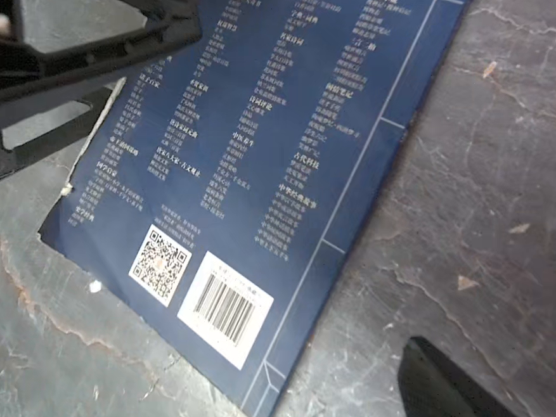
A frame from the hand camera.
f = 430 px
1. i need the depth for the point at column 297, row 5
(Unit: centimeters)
19.7 cm
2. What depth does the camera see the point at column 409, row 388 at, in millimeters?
109 mm
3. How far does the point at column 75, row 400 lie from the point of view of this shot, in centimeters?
21.5 cm
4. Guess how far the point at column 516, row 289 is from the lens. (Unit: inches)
6.4 in
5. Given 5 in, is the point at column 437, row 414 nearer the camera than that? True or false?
true
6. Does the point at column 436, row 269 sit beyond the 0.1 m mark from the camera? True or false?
true
